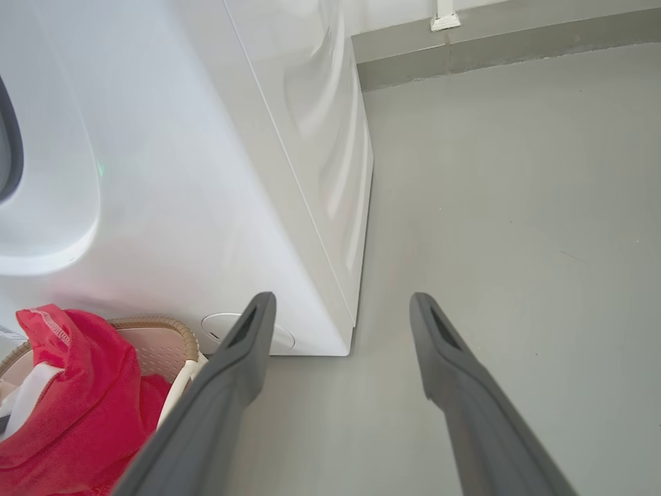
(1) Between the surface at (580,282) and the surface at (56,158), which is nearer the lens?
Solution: In the depth comparison of the surface at (56,158) and the surface at (580,282), the closer one is the surface at (56,158).
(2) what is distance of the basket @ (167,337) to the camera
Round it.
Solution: From where the picture was taken, the basket @ (167,337) is about 14 inches away.
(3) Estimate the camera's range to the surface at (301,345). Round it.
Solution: From the lens, the surface at (301,345) is about 15 inches away.
